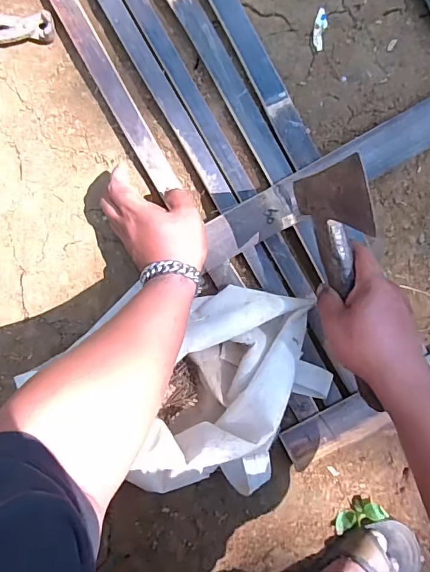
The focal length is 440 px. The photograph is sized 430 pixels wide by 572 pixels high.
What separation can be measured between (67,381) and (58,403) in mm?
16

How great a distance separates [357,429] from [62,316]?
384 mm

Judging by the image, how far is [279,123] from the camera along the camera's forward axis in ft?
1.697

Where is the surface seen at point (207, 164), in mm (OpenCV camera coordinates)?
(-11, -142, 509)

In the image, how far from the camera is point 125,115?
48.9cm

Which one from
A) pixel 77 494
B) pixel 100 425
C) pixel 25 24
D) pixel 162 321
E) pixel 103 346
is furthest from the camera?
pixel 25 24

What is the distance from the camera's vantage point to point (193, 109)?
503 millimetres

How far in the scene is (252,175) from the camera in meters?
0.533

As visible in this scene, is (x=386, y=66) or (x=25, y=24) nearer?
(x=25, y=24)

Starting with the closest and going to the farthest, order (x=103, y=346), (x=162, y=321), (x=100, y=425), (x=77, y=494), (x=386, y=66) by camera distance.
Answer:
(x=77, y=494), (x=100, y=425), (x=103, y=346), (x=162, y=321), (x=386, y=66)

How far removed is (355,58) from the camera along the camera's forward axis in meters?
0.533

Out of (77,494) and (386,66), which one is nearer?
(77,494)

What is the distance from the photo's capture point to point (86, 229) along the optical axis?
1.666 feet

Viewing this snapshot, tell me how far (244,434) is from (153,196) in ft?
0.938

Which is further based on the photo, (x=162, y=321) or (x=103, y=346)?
(x=162, y=321)

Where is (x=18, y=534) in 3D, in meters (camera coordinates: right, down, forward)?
(-0.089, 0.111, 0.190)

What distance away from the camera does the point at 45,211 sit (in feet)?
1.643

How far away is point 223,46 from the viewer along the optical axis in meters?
0.504

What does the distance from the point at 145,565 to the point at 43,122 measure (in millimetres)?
554

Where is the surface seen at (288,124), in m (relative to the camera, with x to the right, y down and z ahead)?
(0.083, -0.189, 0.518)

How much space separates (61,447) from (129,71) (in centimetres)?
43.1

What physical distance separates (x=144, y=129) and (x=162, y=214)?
136 millimetres

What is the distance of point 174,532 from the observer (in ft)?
1.808
